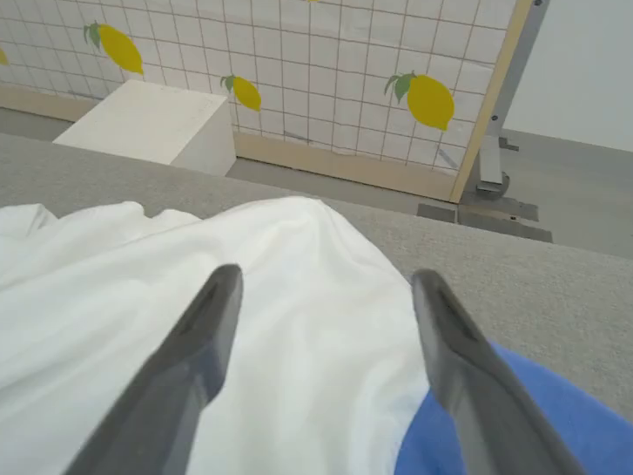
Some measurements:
How far apart, point to point, are the surface at x=83, y=274 and the surface at x=167, y=436? Tell me briefly.
Straight line: 0.182 m.
Distance of the surface at x=379, y=372 from the lens? Answer in a sentence.
The depth is 0.204 m.
Where along the depth axis is the surface at x=91, y=87, counting from the camera? Tell me briefly.
Roughly 0.907 m.
What's the z-distance of the surface at x=83, y=274 from the camera? Answer in a sentence.
Its depth is about 0.217 m.
How much is the distance from the surface at x=379, y=372 to the surface at x=91, y=87? Tell me briefly.
0.954 m or so.
What's the range from the camera to the surface at x=454, y=159? Tell me briefly.
Roughly 0.788 m from the viewpoint.
